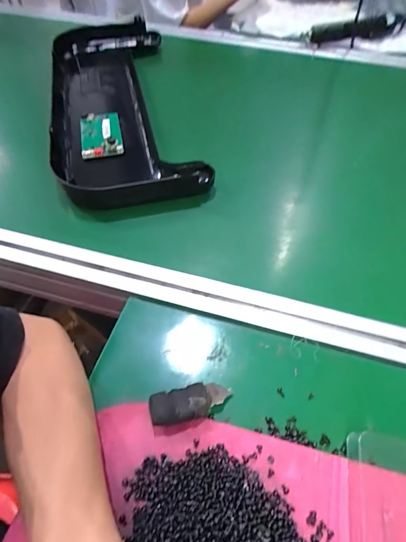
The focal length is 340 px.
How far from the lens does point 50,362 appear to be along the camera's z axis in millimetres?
299

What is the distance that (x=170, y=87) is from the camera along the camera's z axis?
804 mm

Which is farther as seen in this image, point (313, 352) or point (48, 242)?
point (48, 242)

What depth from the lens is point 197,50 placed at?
0.71 meters

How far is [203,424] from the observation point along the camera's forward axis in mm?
296

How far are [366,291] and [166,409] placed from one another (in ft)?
1.93

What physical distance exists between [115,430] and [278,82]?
0.81 metres

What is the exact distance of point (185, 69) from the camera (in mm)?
753

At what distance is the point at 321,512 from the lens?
0.856ft

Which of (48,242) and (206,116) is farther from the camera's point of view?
(206,116)

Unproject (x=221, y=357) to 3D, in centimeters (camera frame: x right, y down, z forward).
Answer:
(1.9, 8.5, 34.1)

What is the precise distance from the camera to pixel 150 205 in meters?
0.46

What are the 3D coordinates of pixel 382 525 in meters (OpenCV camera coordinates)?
(0.133, 0.188, 0.255)

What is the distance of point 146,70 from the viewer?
0.75m

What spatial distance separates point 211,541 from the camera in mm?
240

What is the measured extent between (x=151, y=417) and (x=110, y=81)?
634mm

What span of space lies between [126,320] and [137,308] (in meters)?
0.02

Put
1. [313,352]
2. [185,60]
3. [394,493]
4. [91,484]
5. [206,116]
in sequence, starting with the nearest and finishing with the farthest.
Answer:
[91,484] < [394,493] < [313,352] < [185,60] < [206,116]

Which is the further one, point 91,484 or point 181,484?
point 181,484

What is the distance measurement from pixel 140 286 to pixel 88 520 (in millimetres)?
223

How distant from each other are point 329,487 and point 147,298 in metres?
0.24

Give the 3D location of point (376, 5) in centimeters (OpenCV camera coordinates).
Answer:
(40.5, -61.9, 80.7)

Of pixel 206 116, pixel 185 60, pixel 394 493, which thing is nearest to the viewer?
pixel 394 493
